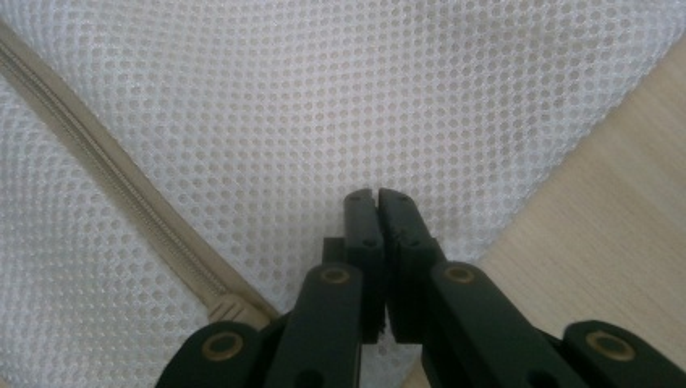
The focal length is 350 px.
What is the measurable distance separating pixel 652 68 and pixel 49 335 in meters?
0.198

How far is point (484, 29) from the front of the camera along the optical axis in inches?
4.43

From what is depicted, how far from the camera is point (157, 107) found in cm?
11.9

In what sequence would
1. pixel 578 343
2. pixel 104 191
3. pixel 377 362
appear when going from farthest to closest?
pixel 104 191 → pixel 377 362 → pixel 578 343

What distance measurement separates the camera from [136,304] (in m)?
0.093

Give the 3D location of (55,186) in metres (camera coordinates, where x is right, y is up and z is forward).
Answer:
(-0.094, 0.002, 0.114)

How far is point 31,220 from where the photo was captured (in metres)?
0.114

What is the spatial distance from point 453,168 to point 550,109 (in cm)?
4.4

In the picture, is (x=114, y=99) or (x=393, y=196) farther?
(x=114, y=99)

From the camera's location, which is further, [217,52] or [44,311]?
[217,52]

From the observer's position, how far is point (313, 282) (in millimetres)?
68

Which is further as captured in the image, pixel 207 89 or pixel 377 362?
pixel 207 89

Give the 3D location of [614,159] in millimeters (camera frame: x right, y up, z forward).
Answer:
(87, 11, 111)

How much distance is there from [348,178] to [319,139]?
0.044 ft

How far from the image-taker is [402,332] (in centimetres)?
7.7

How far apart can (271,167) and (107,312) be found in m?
0.059

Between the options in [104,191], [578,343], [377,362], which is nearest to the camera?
[578,343]

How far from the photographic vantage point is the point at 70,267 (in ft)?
0.315

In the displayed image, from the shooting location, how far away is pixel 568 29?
109 mm

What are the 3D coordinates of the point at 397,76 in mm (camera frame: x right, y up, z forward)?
(18, 38, 116)

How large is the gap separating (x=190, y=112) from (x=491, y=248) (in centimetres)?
10.7

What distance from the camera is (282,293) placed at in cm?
9.4

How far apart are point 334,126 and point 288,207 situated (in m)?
0.025
